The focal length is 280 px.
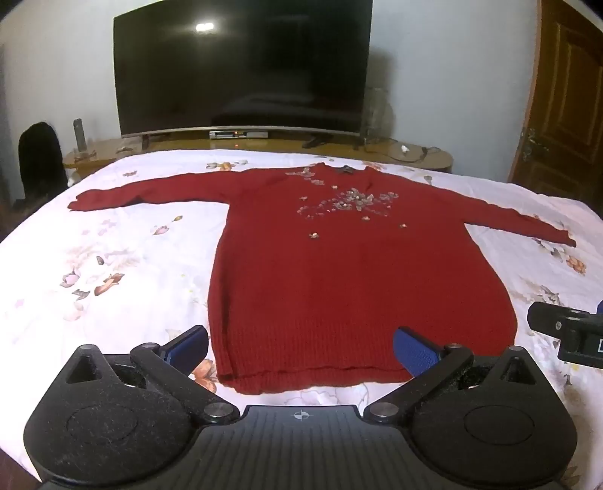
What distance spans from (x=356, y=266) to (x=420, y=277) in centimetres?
8.8

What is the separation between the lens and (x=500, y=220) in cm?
52.2

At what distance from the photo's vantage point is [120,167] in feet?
2.046

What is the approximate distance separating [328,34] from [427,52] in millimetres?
559

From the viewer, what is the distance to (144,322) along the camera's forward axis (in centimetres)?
26.3

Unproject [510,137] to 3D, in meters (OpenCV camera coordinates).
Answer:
(1.193, -0.699, 1.175)

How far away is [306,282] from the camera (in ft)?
1.066

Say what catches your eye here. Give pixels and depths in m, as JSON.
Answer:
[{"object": "red knitted sweater", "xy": [358, 271], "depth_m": 0.347}, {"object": "large dark television", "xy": [241, 68], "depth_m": 0.941}, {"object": "white floral sheet", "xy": [112, 264], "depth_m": 0.330}]

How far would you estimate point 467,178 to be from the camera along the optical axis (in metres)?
0.728

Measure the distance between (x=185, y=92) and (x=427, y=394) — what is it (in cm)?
133.0

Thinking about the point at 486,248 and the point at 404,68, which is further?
the point at 404,68

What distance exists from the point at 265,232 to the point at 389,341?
0.231 meters

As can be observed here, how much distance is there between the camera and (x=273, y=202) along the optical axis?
488 millimetres

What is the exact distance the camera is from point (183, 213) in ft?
1.484

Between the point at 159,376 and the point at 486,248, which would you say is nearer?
the point at 159,376

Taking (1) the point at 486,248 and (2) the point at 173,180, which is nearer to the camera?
(1) the point at 486,248

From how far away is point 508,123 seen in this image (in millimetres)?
1129

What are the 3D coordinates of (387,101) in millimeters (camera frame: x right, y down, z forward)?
(423, -782, 1199)
